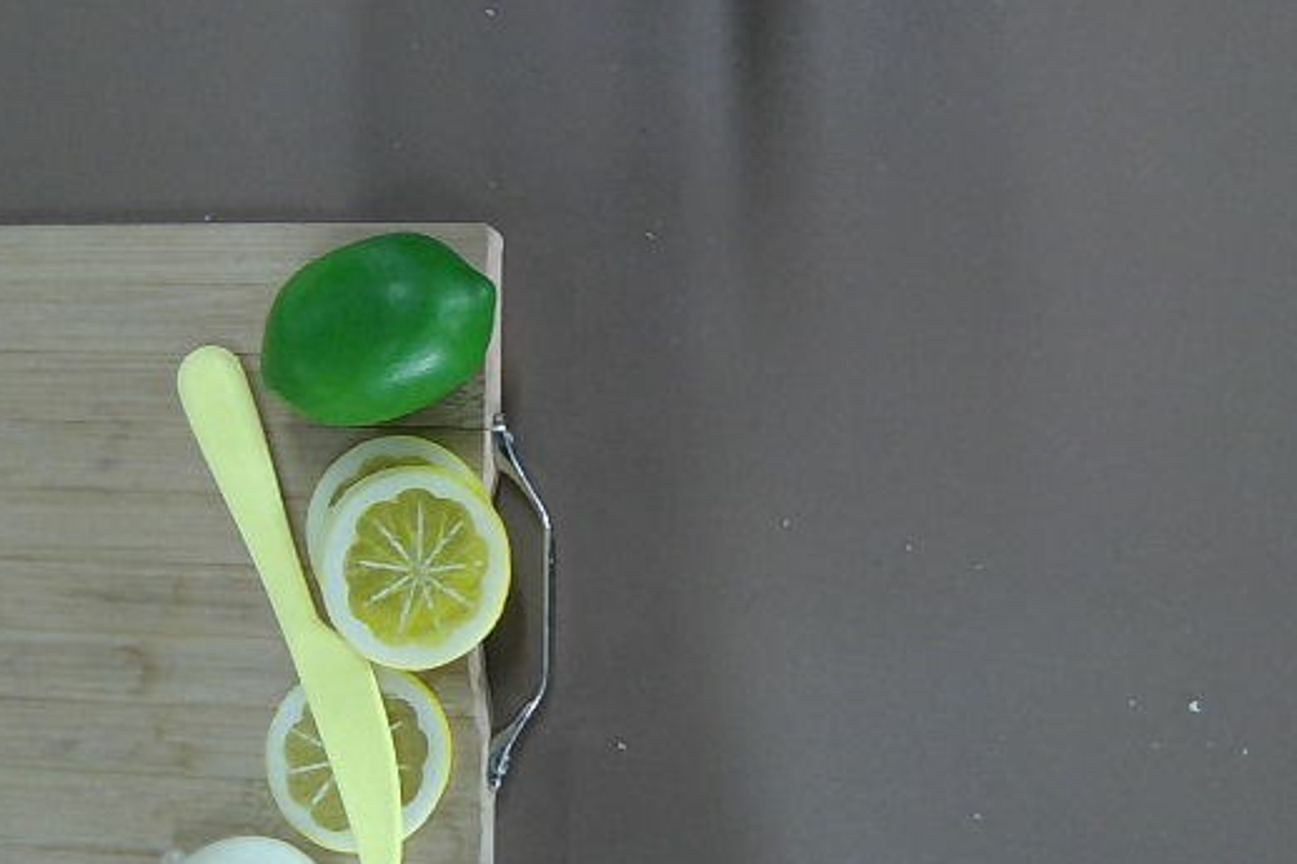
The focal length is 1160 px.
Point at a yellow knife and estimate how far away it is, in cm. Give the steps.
Position in the image: (224, 416)
Edge pixels: (203, 347), (399, 853)
Span in the image = sqrt((399 - 203)^2 + (853 - 347)^2) = 543 px
Real span: about 16.7 cm
Distance = focal length * real span / span in the image = 1160 * 16.7 / 543 = 35.7 cm
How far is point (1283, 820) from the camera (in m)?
0.350
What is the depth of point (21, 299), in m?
0.376
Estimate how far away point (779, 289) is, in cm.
37.0
